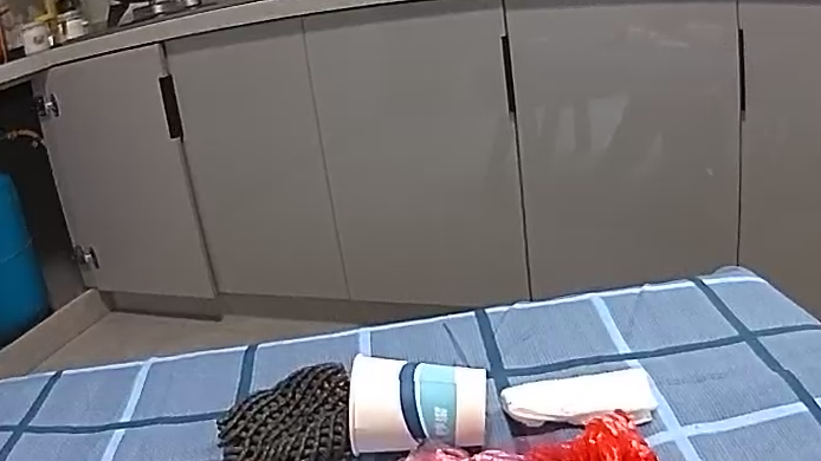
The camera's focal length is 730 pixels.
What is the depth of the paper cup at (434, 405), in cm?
47.6
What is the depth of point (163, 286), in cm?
190.4
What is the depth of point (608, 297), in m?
0.674
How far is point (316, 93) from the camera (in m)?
1.507
